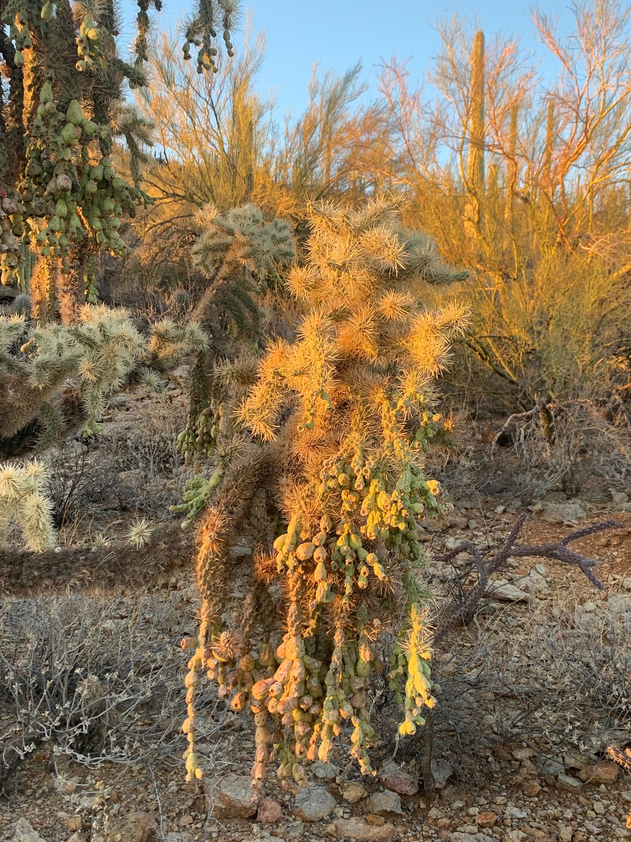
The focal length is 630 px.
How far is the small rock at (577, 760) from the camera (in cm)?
245.3
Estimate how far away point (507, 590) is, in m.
3.59
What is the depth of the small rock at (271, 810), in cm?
215.8
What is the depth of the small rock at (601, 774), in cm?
235.7
